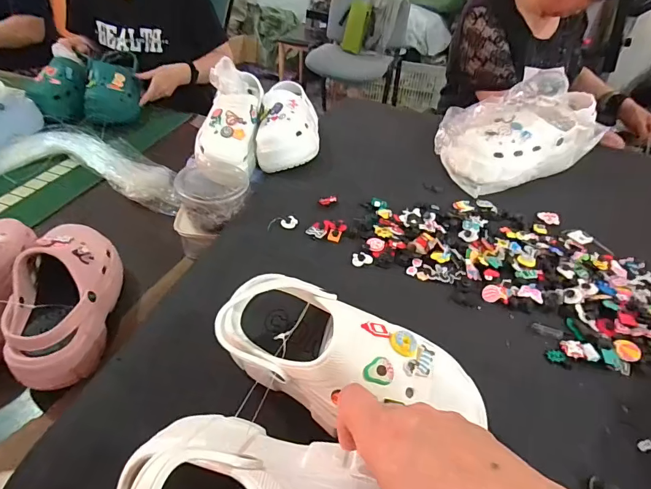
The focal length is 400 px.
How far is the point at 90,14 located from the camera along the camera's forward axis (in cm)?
122.4

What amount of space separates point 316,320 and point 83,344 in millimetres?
310

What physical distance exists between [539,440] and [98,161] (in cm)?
90.4

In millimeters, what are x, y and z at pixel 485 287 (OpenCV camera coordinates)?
(213, 57, 538)

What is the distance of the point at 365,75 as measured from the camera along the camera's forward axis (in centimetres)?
233.3

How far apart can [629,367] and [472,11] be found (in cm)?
82.6

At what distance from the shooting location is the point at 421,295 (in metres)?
0.531

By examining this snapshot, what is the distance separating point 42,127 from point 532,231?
3.406ft

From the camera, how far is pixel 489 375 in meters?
0.449

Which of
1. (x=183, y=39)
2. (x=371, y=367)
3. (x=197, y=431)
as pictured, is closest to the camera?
(x=197, y=431)

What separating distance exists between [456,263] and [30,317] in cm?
56.3

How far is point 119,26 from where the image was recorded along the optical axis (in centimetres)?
120.4

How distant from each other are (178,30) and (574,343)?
1283 mm

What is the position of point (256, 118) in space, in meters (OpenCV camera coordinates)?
(-0.127, -0.230, 0.739)

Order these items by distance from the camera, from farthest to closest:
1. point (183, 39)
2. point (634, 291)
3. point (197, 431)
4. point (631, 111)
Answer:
1. point (183, 39)
2. point (631, 111)
3. point (634, 291)
4. point (197, 431)

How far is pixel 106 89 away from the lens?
3.339 ft

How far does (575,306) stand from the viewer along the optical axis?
1.705 feet

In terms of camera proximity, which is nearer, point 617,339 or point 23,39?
point 617,339

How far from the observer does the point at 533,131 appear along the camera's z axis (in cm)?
73.1

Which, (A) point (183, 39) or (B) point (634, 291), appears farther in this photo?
(A) point (183, 39)

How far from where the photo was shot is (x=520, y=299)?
528 mm

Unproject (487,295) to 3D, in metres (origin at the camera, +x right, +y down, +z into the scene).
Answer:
(0.213, 0.067, 0.530)

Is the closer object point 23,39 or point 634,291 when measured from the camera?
point 634,291
